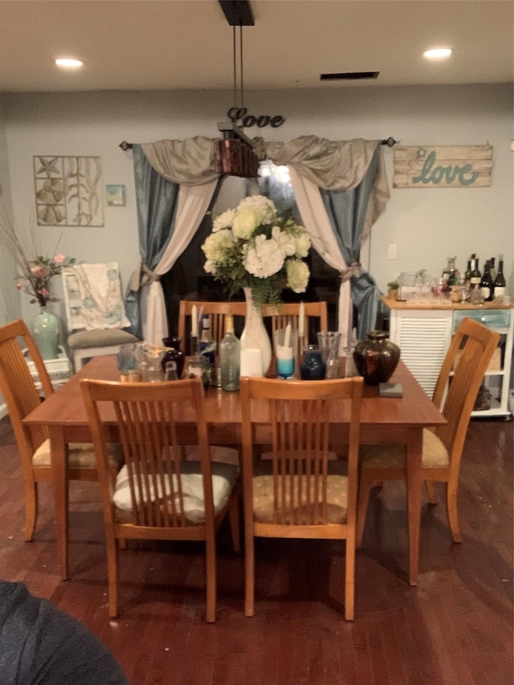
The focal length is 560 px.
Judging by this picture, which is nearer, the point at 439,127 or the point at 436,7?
the point at 436,7

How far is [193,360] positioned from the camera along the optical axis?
2350 mm

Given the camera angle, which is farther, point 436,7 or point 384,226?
point 384,226

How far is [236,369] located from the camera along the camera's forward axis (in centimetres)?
228

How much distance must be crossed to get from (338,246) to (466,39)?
5.31 feet

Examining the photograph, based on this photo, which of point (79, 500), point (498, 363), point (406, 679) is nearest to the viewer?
point (406, 679)

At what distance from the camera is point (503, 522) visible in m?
2.68

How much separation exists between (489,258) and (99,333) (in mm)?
2993

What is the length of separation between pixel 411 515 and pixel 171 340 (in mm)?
1237

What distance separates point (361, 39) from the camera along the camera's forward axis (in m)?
2.81

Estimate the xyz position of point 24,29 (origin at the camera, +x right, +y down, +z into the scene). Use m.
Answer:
(-1.11, -1.50, 2.66)

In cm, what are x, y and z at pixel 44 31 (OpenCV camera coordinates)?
(-104, -152, 271)

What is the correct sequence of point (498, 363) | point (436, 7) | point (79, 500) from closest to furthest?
1. point (436, 7)
2. point (79, 500)
3. point (498, 363)

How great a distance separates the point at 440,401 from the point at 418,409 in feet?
2.25

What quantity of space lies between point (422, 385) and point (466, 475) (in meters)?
0.90

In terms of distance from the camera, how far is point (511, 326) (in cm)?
383

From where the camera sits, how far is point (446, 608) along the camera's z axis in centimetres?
211

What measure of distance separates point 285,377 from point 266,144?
2.30 meters

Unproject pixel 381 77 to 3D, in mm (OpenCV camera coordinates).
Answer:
(825, -1751, 3672)

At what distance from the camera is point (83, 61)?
3.25m

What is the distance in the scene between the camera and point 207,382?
90.9 inches

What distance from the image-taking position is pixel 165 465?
81.1 inches

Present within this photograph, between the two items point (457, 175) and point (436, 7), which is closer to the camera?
point (436, 7)
